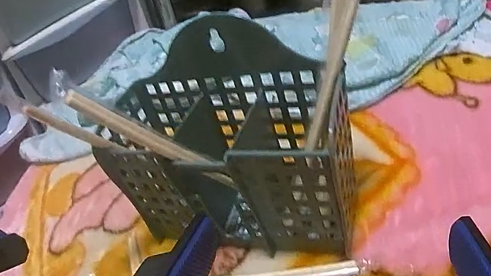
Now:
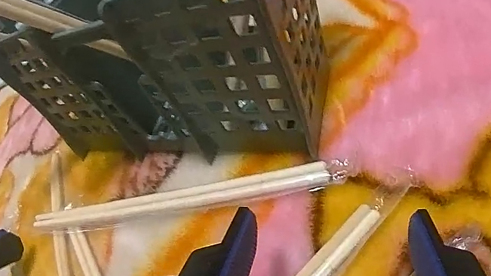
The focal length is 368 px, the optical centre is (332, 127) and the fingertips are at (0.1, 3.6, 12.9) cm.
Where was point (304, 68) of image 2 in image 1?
[348, 200]
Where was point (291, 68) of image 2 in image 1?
[342, 204]
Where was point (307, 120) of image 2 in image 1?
[346, 232]
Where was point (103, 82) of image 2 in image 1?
[201, 195]
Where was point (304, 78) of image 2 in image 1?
[347, 206]
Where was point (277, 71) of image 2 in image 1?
[333, 206]
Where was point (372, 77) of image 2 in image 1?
[388, 203]
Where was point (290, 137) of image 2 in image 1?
[333, 243]
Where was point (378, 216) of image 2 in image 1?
out of view
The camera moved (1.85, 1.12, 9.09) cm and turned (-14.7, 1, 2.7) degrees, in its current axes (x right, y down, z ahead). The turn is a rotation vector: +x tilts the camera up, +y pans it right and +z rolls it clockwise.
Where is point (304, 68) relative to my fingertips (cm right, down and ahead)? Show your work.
Match in image 1: (348, 200)
Lens distortion: small
With the camera's turn undone = (348, 200) rotated by (14.7, -1, -2.7) degrees = (342, 104)
Disparity in x = 342 - 304 = 38 px
Pixels from centre = 342 - 332 = 10 px
Depth = (focal length * move right - pixels from centre * move ahead) / disparity = (368 * 1.85 - 10 * 9.09) / 38 = (680.8 - 90.9) / 38 = 589.9 / 38 = 15.5 cm
Right of the camera = (x - centre x) * depth / focal length = (304 - 332) * 15.5 / 368 = -1.2 cm
Down from the camera = (y - centre y) * depth / focal length = (68 - 127) * 15.5 / 368 = -2.5 cm
From the fingertips = (right, down, depth) - fingertips = (-1.2, -2.5, 15.5) - (0.1, 3.6, 12.9) = (-1.3, -6.1, 2.6) cm
Between the fingers? no
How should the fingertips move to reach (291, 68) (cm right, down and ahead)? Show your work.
Match in image 1: (342, 204)
Lens distortion: small
With the camera's turn undone = (342, 204) rotated by (14.7, -1, -2.7) degrees = (337, 108)
Disparity in x = 337 - 291 = 46 px
Pixels from centre = 337 - 332 = 5 px
Depth = (focal length * move right - pixels from centre * move ahead) / disparity = (368 * 1.85 - 5 * 9.09) / 46 = (680.8 - 45.45) / 46 = 635.35 / 46 = 13.8 cm
Right of the camera = (x - centre x) * depth / focal length = (291 - 332) * 13.8 / 368 = -1.5 cm
Down from the camera = (y - centre y) * depth / focal length = (68 - 127) * 13.8 / 368 = -2.2 cm
From the fingertips = (right, down, depth) - fingertips = (-1.5, -2.2, 13.8) - (0.1, 3.6, 12.9) = (-1.6, -5.8, 0.9) cm
Between the fingers? no
